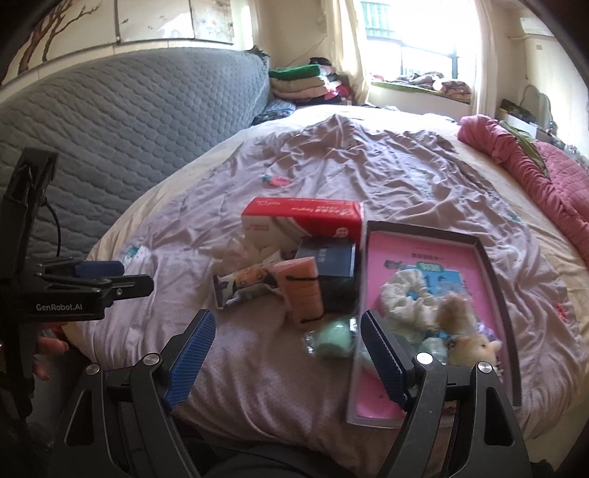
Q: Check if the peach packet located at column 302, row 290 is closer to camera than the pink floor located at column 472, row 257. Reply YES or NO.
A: YES
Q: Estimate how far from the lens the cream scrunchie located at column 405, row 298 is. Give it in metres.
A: From the viewpoint of this photo, the cream scrunchie located at column 405, row 298 is 0.226 m away.
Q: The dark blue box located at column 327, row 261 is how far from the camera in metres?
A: In camera coordinates, the dark blue box located at column 327, row 261 has a depth of 0.272 m.
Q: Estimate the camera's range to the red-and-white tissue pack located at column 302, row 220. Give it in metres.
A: The camera is separated from the red-and-white tissue pack located at column 302, row 220 by 0.310 m.
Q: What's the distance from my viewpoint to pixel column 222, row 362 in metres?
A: Pixel column 222, row 362 appears at a camera distance of 0.235 m.
